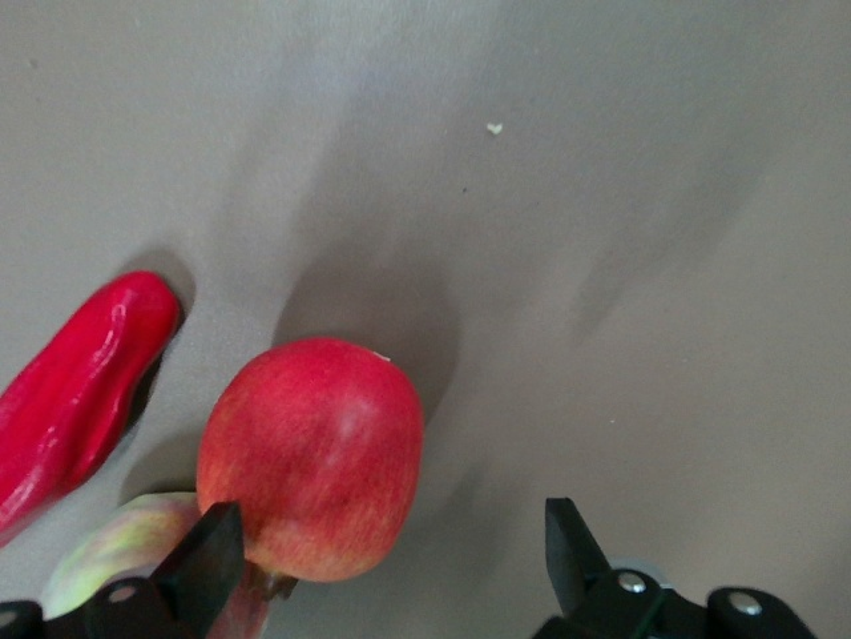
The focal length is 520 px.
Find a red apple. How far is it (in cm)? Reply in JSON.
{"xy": [313, 453], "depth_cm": 14.1}
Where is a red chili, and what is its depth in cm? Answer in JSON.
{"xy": [73, 393], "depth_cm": 16.4}
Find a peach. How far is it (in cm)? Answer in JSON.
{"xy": [113, 546], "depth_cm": 17.0}
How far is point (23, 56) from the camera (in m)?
0.16
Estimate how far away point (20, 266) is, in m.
0.18
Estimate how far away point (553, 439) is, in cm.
22.4
